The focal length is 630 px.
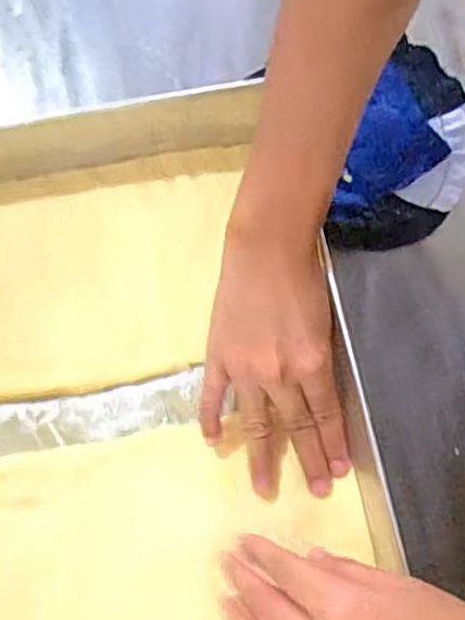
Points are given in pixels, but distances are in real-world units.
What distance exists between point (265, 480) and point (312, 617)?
0.120 m

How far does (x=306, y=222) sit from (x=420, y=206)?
147 mm

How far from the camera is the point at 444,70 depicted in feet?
1.616

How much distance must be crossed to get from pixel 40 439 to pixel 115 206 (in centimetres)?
17.0

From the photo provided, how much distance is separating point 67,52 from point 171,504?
343 mm

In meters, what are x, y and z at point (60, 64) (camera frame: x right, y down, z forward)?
(-0.130, -0.184, 0.496)

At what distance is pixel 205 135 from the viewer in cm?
45.9

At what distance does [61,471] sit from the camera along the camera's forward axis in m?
0.383

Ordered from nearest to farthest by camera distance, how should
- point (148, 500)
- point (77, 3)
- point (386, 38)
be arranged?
1. point (386, 38)
2. point (148, 500)
3. point (77, 3)

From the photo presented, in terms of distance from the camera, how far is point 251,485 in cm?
38.0

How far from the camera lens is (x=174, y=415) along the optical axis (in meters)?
0.404

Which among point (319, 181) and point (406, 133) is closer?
point (319, 181)

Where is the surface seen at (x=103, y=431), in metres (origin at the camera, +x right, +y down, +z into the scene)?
(-0.083, 0.078, 0.402)

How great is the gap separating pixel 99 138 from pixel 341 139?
0.577ft

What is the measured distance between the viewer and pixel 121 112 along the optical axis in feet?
1.359

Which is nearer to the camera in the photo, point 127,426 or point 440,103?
point 127,426

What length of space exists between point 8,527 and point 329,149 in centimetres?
28.2

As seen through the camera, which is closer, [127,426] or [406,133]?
[127,426]

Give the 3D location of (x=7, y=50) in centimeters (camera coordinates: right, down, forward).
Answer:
(-17.2, -19.7, 50.5)

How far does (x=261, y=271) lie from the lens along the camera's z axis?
1.152 ft

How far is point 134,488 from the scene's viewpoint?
37.8cm

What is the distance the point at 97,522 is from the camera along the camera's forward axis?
370 millimetres

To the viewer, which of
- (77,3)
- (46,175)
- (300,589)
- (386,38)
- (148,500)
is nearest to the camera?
(300,589)
